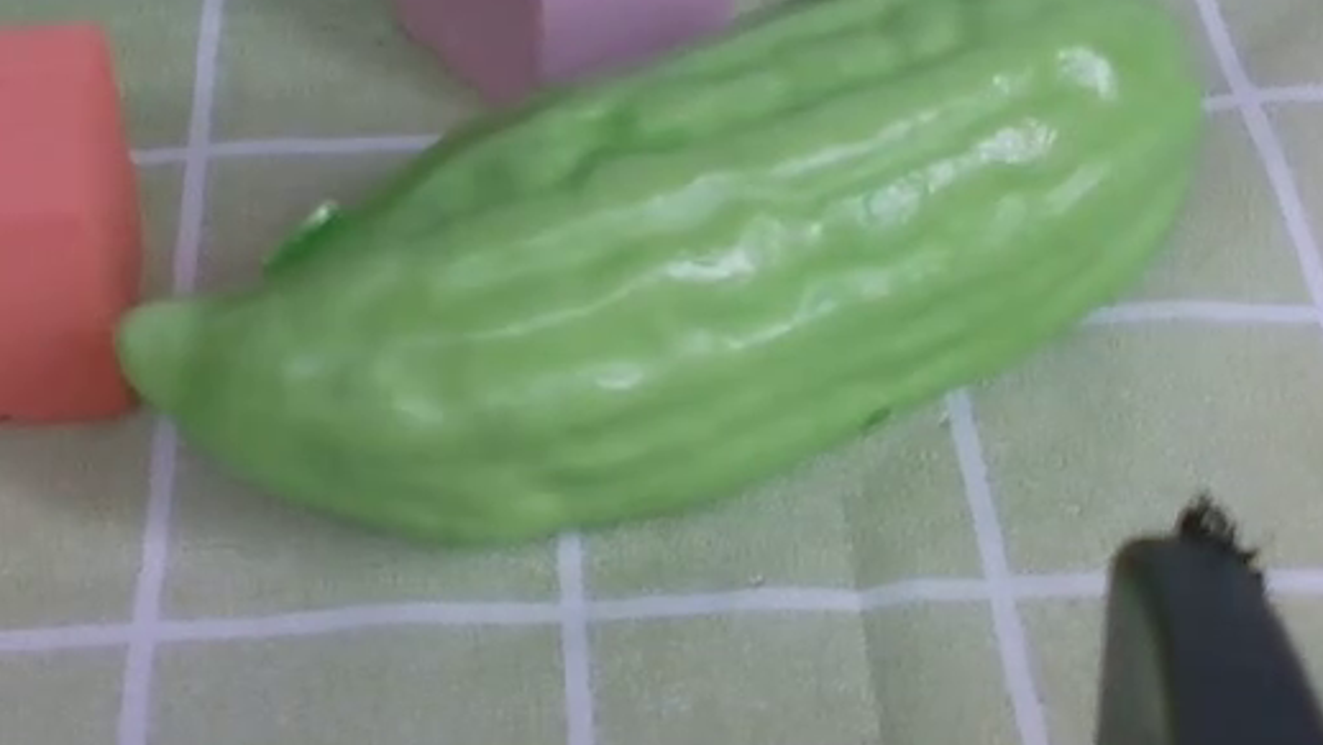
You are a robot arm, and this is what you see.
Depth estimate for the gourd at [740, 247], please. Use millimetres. Somewhere near 247 mm.
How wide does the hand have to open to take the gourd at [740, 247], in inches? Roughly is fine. Somewhere near 2 in.
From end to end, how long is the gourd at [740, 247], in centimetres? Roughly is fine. It's about 12 cm long.
